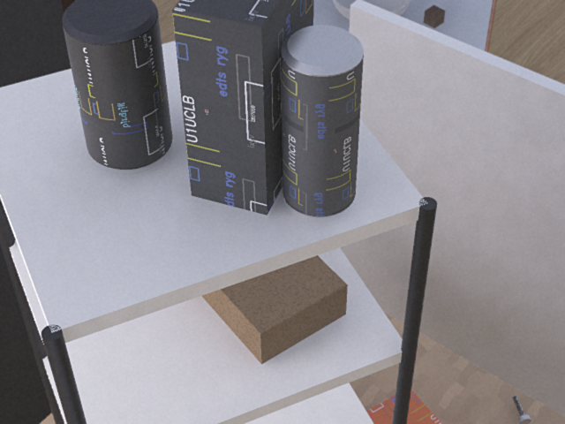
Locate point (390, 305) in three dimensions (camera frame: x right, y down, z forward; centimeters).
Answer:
(19.0, 16.4, 176.6)

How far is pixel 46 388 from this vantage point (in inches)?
43.34

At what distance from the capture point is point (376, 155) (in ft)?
2.513

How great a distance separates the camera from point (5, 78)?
141.4 centimetres

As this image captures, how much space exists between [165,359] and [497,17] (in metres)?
2.651

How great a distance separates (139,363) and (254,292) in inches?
4.49

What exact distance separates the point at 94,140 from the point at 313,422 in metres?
0.410

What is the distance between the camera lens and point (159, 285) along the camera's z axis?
676 mm

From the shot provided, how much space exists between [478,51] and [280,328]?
0.646 m

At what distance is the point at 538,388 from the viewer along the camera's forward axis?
5.361 ft

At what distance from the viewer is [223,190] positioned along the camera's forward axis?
0.719 m

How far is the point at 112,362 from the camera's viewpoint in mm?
845

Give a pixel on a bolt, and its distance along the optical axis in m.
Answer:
[523, 417], 1.211 m

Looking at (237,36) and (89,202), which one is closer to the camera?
(237,36)

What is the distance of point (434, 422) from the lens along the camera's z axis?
3.730 feet

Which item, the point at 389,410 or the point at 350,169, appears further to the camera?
the point at 389,410

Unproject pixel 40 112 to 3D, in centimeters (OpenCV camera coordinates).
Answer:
(-19.5, -8.0, 80.7)

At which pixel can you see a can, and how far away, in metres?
(119,80), 0.694 metres

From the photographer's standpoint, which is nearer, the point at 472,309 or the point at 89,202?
the point at 89,202
